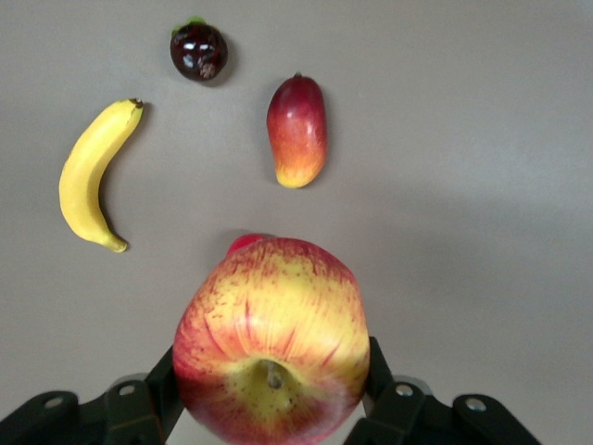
### need width of the dark fruit at <198, 45>
[centimeters] A rough figure will do.
6 cm.

### What's the camera depth reading for the apple at <271, 345>, in centimeters? A rough figure will do.
11 cm.

### Depth of the banana at <106, 134> from the viewer, in centimeters? A rough figure will do.
41 cm.

